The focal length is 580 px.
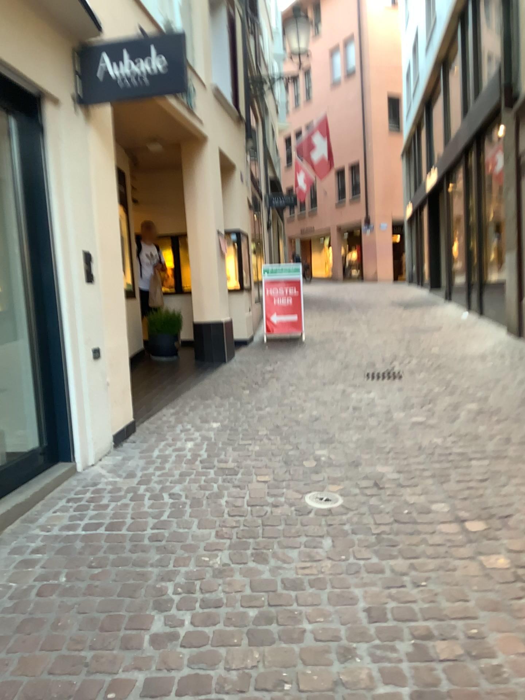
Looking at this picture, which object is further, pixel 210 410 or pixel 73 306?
pixel 210 410

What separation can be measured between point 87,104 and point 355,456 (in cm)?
287

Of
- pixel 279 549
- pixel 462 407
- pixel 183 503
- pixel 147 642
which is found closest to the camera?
pixel 147 642

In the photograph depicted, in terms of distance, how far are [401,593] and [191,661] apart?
0.85 meters

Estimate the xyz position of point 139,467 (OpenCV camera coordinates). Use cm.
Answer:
(-77, 79, 366)

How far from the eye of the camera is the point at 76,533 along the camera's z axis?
2.78m

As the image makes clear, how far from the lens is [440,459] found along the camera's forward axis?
3617 millimetres

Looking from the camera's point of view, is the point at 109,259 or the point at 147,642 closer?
the point at 147,642

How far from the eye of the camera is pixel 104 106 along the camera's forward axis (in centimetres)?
388

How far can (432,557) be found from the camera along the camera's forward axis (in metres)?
2.49

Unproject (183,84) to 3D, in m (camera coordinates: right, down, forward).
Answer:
(-0.50, -1.64, 3.69)

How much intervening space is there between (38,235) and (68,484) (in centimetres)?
152

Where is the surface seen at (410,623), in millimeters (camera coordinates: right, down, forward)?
(528, 997, 2059)

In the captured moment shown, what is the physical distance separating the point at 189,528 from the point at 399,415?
2.26 metres

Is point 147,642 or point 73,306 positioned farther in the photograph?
point 73,306

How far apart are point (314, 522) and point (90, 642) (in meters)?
1.22

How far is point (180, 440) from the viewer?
4.17 metres

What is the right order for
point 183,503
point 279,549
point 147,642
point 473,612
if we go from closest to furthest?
point 147,642
point 473,612
point 279,549
point 183,503

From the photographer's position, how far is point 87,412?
3.73 metres

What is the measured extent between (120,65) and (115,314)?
1622mm

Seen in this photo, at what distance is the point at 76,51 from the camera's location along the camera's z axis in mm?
3695

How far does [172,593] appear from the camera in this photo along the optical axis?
226cm

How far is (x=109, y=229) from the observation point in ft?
13.4
